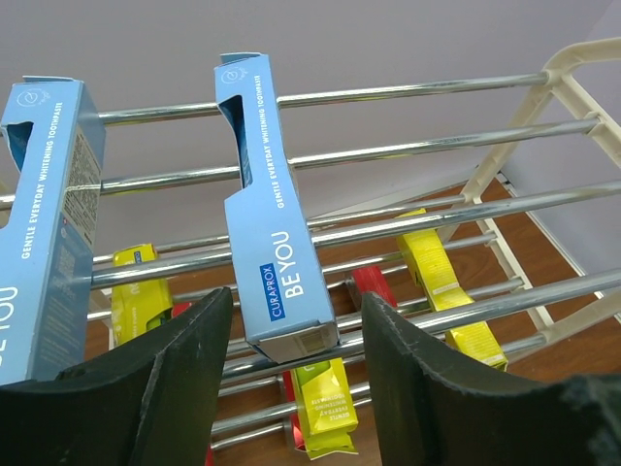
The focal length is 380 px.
1. Please identify which of the slim light-blue cardboard toothpaste box located at <289, 322> and the yellow box located at <430, 267> is closest to the gripper fingertips. Format: JSON
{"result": "slim light-blue cardboard toothpaste box"}
